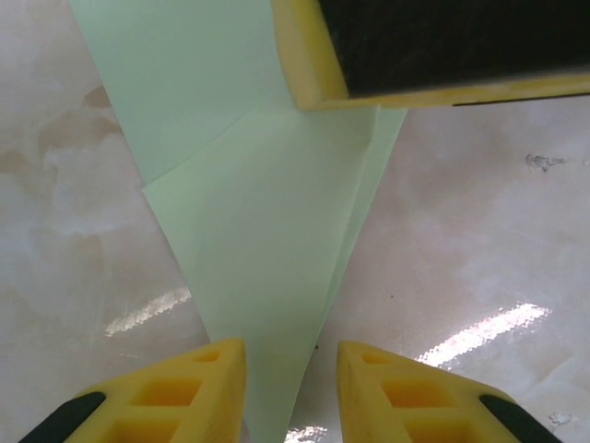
Would a 0.05 m advance of the TCP along its approach vector fall short of the pale green sheet at [261, 188]? Reply YES or NO.
Answer: NO
What is the lateral distance, with direction, from the gripper tips to the pale green sheet at [261, 188]? Tell me briefly.
Answer: About 0.010 m to the left.
In the end effector frame, what up/down move lines me up with the pale green sheet at [261, 188]? Tell me briefly.
Answer: It's 0.032 m up.
